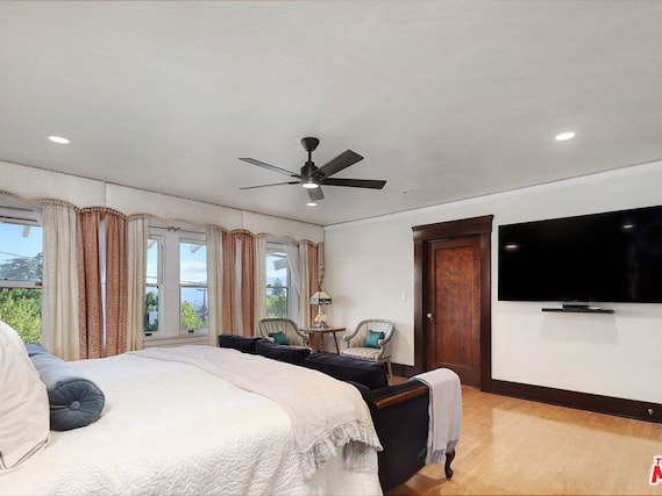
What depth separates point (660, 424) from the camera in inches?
127

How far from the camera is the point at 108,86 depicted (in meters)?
2.14

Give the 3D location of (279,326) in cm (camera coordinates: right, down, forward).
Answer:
(-71, 109, 528)

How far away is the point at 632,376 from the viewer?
3.39m

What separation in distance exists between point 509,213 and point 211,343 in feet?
12.6

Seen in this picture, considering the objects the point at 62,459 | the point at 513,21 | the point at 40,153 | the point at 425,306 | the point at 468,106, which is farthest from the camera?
the point at 425,306

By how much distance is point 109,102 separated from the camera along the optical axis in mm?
2317

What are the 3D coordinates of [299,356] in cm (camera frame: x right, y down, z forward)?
(-21, 74, 261)

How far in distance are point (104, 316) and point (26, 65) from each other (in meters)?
2.65

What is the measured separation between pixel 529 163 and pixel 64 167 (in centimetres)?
415

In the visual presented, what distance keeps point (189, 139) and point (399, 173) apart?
1.89 metres

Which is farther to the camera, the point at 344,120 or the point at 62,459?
the point at 344,120

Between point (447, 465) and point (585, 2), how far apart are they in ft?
8.40

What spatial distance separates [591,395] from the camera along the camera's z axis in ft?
11.9

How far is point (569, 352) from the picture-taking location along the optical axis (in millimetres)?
3782

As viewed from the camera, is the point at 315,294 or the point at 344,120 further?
the point at 315,294

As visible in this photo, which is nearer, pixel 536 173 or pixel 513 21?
pixel 513 21

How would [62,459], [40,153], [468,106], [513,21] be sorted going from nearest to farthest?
[62,459] → [513,21] → [468,106] → [40,153]

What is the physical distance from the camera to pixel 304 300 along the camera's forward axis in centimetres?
600

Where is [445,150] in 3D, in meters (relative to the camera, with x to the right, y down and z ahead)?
(0.92, -0.79, 3.07)

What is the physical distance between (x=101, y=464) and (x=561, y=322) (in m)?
4.04

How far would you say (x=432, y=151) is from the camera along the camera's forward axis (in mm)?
3095

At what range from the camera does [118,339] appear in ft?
13.0
